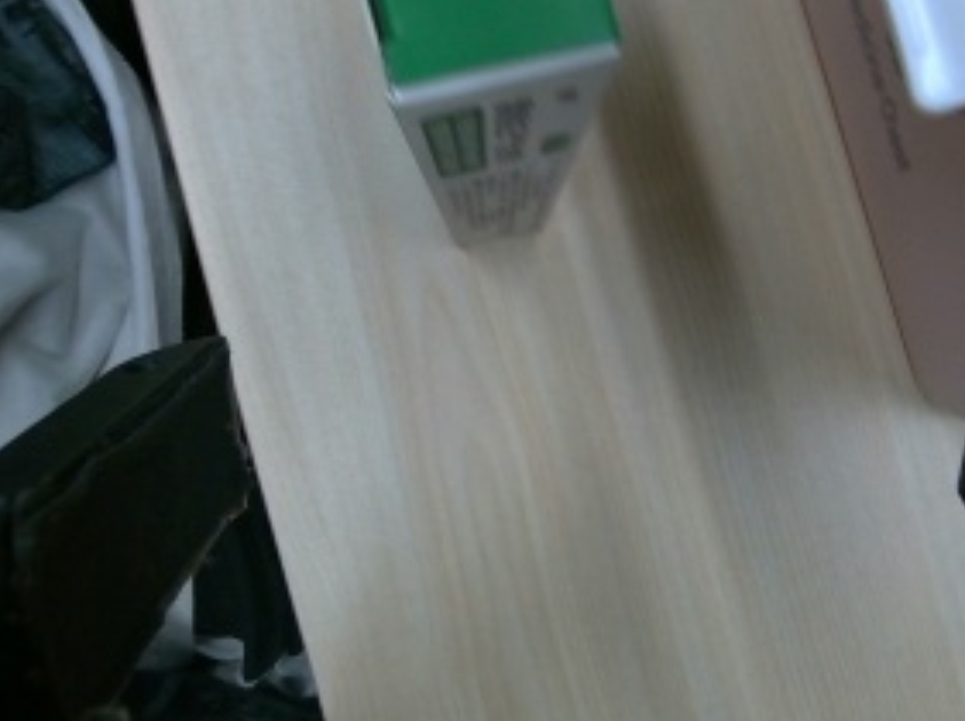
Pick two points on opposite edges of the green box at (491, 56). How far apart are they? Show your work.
True size ~ 2.7 cm
Endpoints: (386, 82), (617, 26)
Apparent size = sqrt((617 - 386)**2 + (82 - 26)**2) = 238 px
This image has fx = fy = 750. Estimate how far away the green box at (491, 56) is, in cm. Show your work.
Depth = focal length * true size / apparent size = 750 * 2.7 / 238 = 8.5 cm
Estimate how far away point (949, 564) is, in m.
0.227
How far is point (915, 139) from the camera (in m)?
0.187
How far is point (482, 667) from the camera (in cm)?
22.3
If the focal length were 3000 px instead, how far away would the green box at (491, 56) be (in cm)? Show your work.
Depth = focal length * true size / apparent size = 3000 * 2.7 / 238 = 34.0 cm
